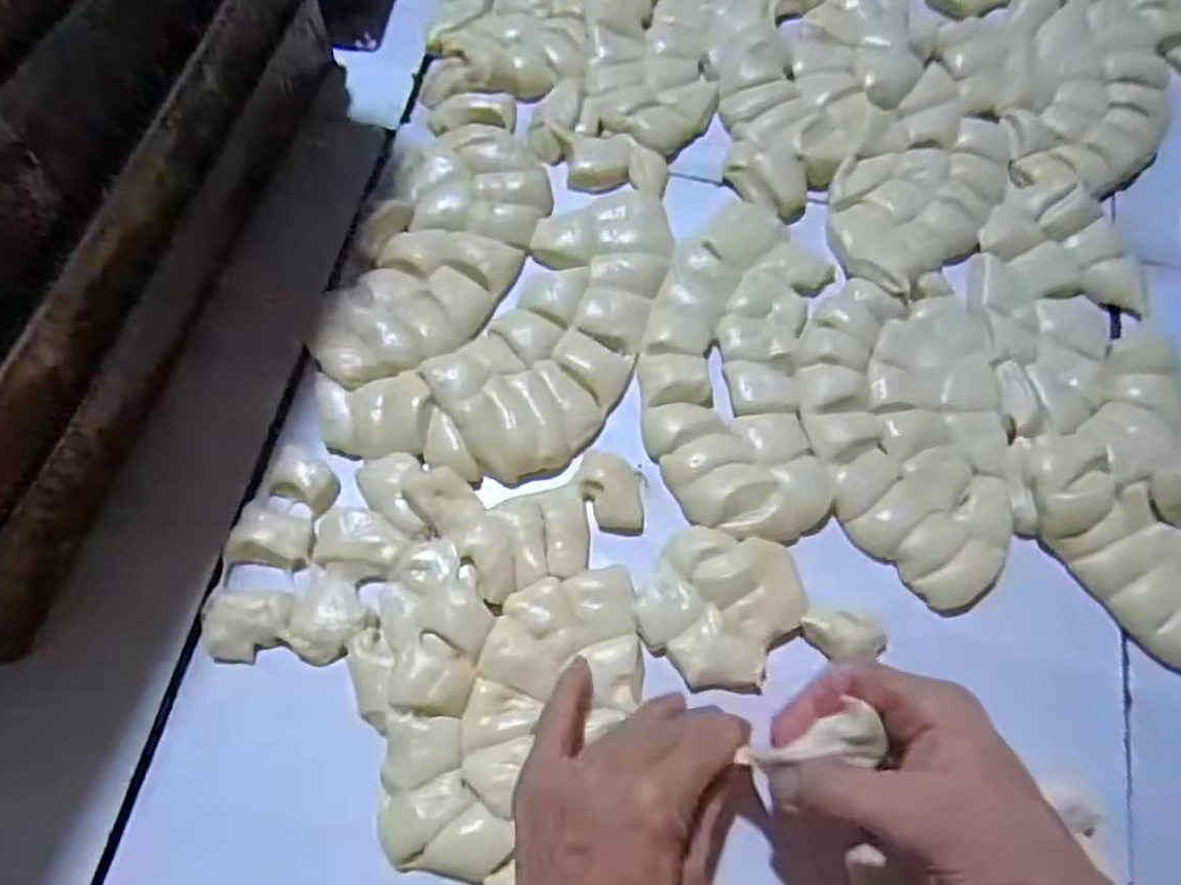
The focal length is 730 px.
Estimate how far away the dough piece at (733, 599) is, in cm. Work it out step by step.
Endpoints: (636, 606), (809, 606)
Physical size ≈ 9.4 cm
Size in the image = 809 - 636 = 173 px
Distance from the camera = focal length * physical size / size in the image = 730 * 9.4 / 173 = 39.7 cm
